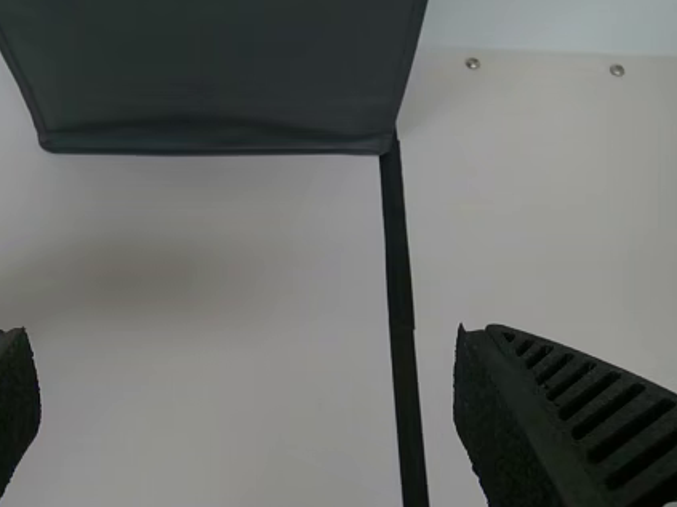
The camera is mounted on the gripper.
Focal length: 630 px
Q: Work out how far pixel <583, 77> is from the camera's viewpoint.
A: Roughly 62.6 centimetres.
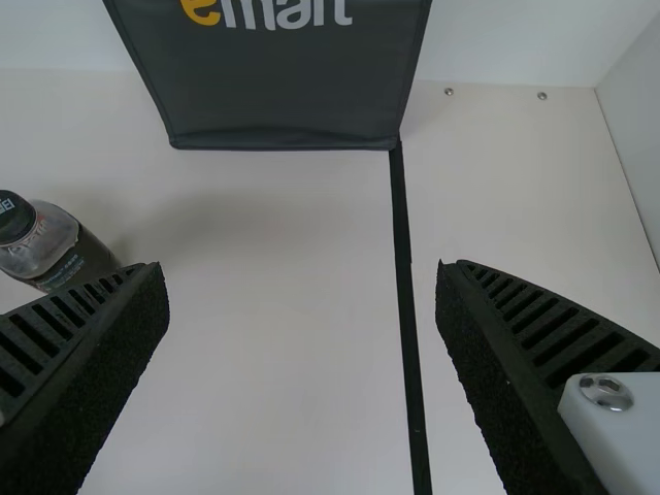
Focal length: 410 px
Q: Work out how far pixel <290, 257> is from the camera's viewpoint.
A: Roughly 46.8 centimetres.
